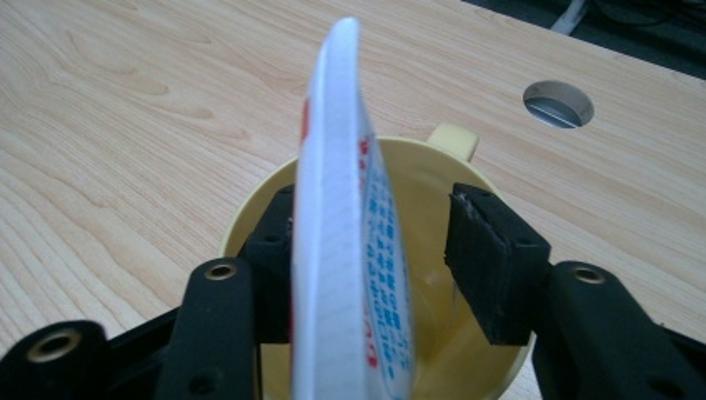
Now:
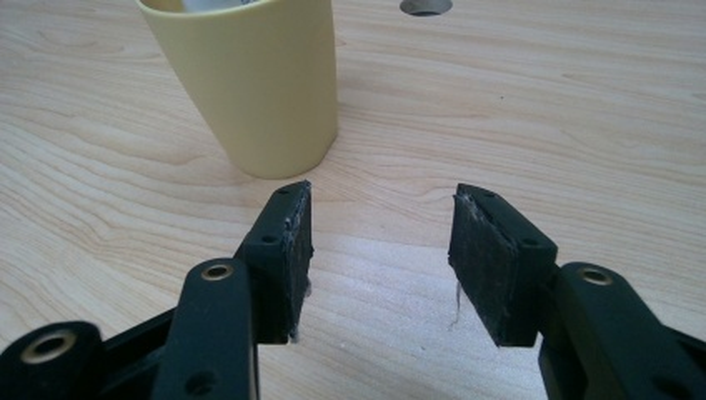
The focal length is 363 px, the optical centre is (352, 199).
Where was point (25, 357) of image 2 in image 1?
on the gripper
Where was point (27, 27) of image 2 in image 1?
[55, 21]
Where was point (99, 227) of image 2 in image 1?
out of view
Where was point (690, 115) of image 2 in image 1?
out of view
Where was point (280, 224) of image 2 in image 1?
on the gripper
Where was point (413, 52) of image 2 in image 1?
[540, 197]
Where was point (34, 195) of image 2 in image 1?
hidden
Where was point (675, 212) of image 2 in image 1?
out of view
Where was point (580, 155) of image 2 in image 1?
out of view
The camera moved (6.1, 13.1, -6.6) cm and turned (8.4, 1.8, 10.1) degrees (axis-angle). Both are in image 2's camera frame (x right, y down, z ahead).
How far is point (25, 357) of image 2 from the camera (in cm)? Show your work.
Same point in image 1: it moves with the camera, so can't triangulate
Depth by eye ≈ 5.1 cm
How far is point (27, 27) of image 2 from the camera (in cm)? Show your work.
Same point in image 1: (55, 21)
Lens distortion: small
Without the rotation = (55, 21) rotated by (-8.4, -1.8, -10.1) degrees = (29, 132)
Shift in y = 132 - 27 = 105 px
Pixels from centre = 132 - 199 = -67 px
Depth = (focal length * move down - pixels from centre * move ahead) / shift = (363 * 13.1 - (-67) * (-6.6)) / 105 = (4755.3 - 442.2) / 105 = 4313.1 / 105 = 41.1 cm
